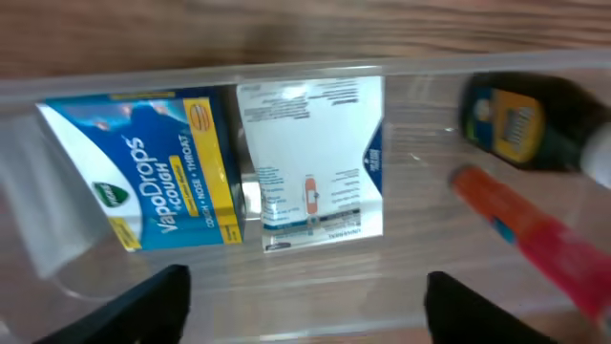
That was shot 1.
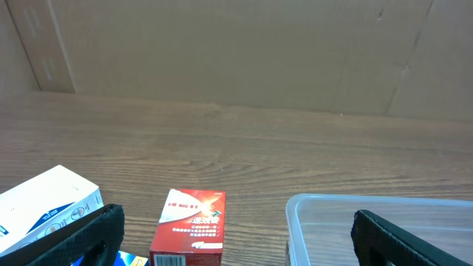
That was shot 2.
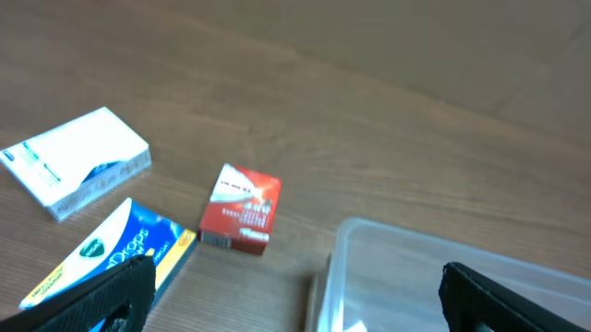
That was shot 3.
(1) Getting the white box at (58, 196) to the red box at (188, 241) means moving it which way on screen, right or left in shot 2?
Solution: right
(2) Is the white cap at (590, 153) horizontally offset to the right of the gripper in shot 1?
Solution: yes
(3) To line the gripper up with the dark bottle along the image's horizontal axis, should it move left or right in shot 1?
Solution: right
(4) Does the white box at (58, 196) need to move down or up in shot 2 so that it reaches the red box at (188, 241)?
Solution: down
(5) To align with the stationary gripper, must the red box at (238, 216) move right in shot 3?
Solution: yes
